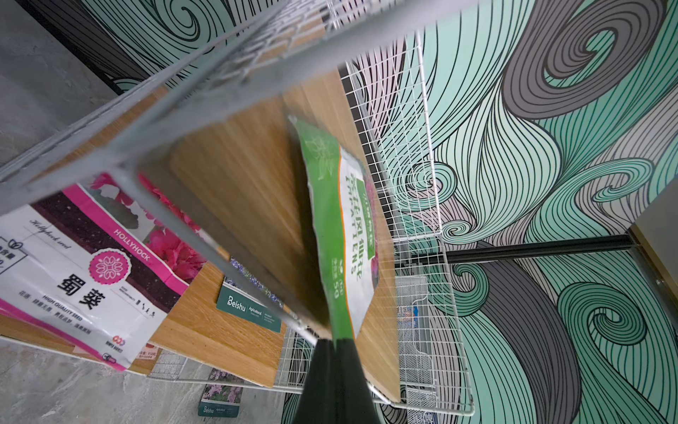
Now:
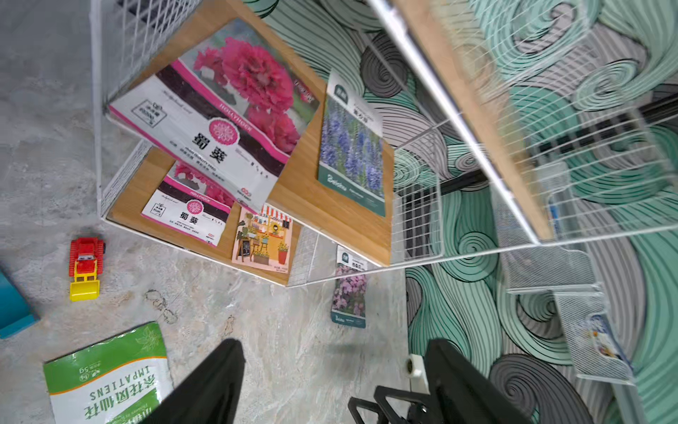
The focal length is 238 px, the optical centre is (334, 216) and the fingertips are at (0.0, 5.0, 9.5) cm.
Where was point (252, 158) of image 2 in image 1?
[139, 294]
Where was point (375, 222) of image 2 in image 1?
[268, 339]
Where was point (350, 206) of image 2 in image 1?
[245, 326]
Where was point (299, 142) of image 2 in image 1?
[205, 265]
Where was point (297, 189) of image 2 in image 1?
[188, 319]
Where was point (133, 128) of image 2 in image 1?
out of view
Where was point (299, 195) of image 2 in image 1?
[188, 327]
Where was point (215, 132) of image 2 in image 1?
[97, 269]
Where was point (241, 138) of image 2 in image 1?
[132, 272]
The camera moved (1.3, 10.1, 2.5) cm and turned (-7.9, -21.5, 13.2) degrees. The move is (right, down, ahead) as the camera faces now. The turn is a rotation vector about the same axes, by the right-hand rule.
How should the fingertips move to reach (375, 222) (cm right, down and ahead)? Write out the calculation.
Match in image 1: (268, 339)
Lens distortion: small, but non-square pixels can throw off triangulation
Depth by eye ~ 30.7 cm
Right of the camera = (x - centre x) * depth / focal length = (375 - 334) * 30.7 / 238 = 5.3 cm
Down from the camera = (y - centre y) * depth / focal length = (222 - 216) * 30.7 / 238 = 0.8 cm
From the fingertips = (right, down, depth) - fingertips = (5.3, 0.8, 30.7) - (0.0, 5.0, 9.5) = (5.3, -4.2, 21.2) cm
Is that point where the fingertips would close? no
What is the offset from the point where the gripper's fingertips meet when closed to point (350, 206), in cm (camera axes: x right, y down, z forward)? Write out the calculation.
Match in image 1: (245, 326)
Lens distortion: small, but non-square pixels can throw off triangulation
Depth by eye ~ 28.3 cm
Right of the camera = (x - centre x) * depth / focal length = (350 - 334) * 28.3 / 238 = 1.9 cm
Down from the camera = (y - centre y) * depth / focal length = (206 - 216) * 28.3 / 238 = -1.2 cm
From the fingertips = (right, down, depth) - fingertips = (1.9, -1.2, 28.3) - (0.0, 5.0, 9.5) = (1.9, -6.2, 18.8) cm
Is that point where the fingertips would close? no
